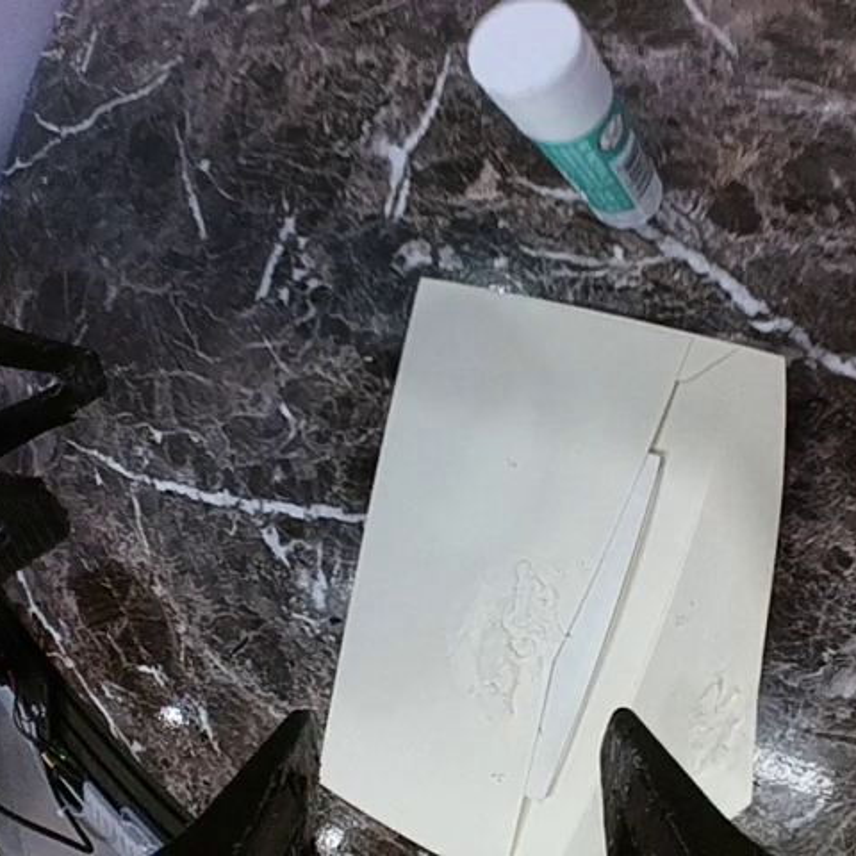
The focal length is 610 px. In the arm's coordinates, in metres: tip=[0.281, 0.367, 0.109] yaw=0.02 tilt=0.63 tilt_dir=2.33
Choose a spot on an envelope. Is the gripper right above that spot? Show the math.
Envelope: at (567, 557)
Going straight down, the gripper lands at: (601, 598)
Gap right in the picture ~ -0.011 m
Gap up in the picture ~ 0.012 m
Picture right, in the arm's axes = (cos(yaw), sin(yaw)) = (cos(0.02), sin(0.02)) = (1.000, 0.020)
Picture up, in the arm's axes = (-sin(yaw), cos(yaw)) = (-0.020, 1.000)
Move = gap right * picture right + gap up * picture up = -0.011 * (1.000, 0.020) + 0.012 * (-0.020, 1.000) = (-0.011, 0.012) m
New position = tip + move = (0.281, 0.367) + (-0.011, 0.012) = (0.270, 0.379) m
Length of the move = sqrt((-0.011)**2 + 0.012**2) = 0.016 m
Lined up (within 0.02 m)? 0.016 < 0.02, so yes
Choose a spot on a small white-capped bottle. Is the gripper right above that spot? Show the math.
Small white-capped bottle: at (535, 61)
Going straight down, the gripper lands at: (601, 598)
Gap right in the picture ~ 0.011 m (measured parallel to the ground, though from here the point appears left of the landing spot)
Gap up in the picture ~ 0.120 m
Picture right, in the arm's axes = (cos(yaw), sin(yaw)) = (cos(0.02), sin(0.02)) = (1.000, 0.020)
Picture up, in the arm's axes = (-sin(yaw), cos(yaw)) = (-0.020, 1.000)
Move = gap right * picture right + gap up * picture up = 0.011 * (1.000, 0.020) + 0.120 * (-0.020, 1.000) = (0.009, 0.120) m
New position = tip + move = (0.281, 0.367) + (0.009, 0.120) = (0.290, 0.487) m
Length of the move = sqrt(0.009**2 + 0.120**2) = 0.120 m
Lined up (within 0.02 m)? 0.120 >= 0.02, so no
